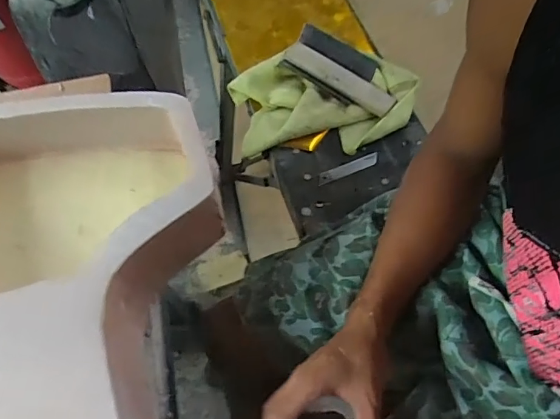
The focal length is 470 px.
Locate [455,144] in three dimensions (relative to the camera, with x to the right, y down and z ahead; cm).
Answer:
(19.0, -7.1, 51.3)

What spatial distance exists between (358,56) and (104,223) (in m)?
0.476

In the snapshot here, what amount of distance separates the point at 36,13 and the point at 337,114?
609 millimetres

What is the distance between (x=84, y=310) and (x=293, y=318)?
0.227 m

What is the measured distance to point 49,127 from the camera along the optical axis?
603 millimetres

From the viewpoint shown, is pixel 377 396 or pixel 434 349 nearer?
pixel 377 396

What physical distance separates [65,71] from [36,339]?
2.141 feet

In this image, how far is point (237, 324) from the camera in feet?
1.860

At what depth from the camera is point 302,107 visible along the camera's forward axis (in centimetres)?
73.5

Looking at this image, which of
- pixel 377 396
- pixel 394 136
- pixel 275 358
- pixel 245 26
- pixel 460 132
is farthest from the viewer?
pixel 245 26

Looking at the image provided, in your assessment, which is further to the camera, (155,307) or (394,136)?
(394,136)

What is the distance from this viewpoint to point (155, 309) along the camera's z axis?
23.35 inches

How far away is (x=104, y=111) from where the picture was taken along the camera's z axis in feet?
1.921

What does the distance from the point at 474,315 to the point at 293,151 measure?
1.223 feet

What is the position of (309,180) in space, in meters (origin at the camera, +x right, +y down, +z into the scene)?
(0.046, -0.045, 0.733)

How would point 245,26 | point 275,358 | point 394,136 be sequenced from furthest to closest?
point 245,26
point 394,136
point 275,358

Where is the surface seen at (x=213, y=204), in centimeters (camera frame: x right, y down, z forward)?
(-7.6, -0.5, 54.0)

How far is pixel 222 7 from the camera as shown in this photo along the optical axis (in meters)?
0.927

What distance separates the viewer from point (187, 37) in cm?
184.1

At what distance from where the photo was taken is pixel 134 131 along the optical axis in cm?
61.6

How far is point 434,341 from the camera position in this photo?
525 mm

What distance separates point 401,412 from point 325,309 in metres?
0.137

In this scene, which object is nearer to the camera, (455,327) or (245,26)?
(455,327)
